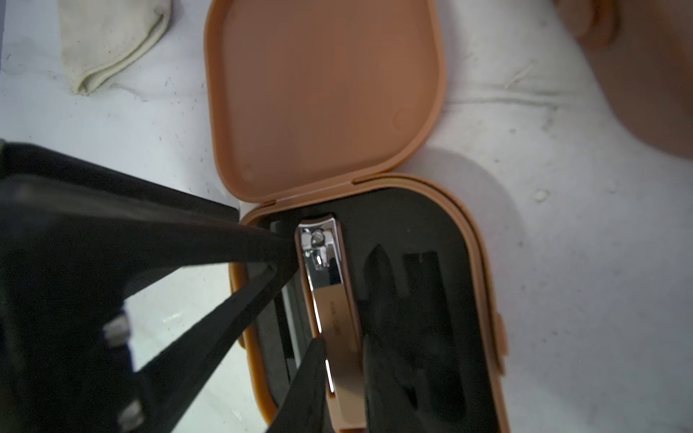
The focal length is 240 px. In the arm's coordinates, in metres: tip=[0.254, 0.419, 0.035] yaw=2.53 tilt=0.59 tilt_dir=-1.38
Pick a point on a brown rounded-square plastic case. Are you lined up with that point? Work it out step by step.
Brown rounded-square plastic case: at (326, 75)
Going straight down, the gripper lands at: (343, 350)
Gap right in the image ≈ -0.012 m
Gap up in the image ≈ 0.103 m
Image right, in the arm's axes = (cos(yaw), sin(yaw)) = (cos(2.53), sin(2.53)) = (-0.819, 0.574)
Image up, in the arm's axes = (-sin(yaw), cos(yaw)) = (-0.574, -0.819)
Move = gap right * image right + gap up * image up = -0.012 * (-0.819, 0.574) + 0.103 * (-0.574, -0.819) = (-0.049, -0.091) m
New position = tip + move = (0.254, 0.419) + (-0.049, -0.091) = (0.205, 0.328) m
Distance to move = sqrt((-0.049)^2 + (-0.091)^2) = 0.103 m
Lined up (within 0.02 m)? 0.103 >= 0.02, so no
